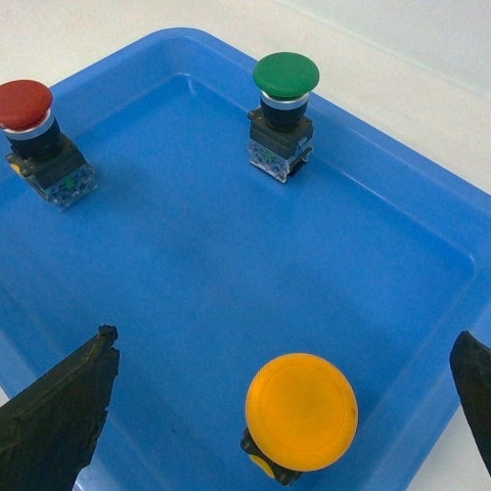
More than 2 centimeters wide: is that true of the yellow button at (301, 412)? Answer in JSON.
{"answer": true}
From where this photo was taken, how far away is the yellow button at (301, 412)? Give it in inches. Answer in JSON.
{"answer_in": 5.4}
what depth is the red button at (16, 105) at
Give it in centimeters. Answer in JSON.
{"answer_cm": 21.8}
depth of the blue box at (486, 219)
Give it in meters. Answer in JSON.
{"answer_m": 0.236}
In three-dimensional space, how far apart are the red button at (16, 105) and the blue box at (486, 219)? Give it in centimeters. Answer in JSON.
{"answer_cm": 27.0}
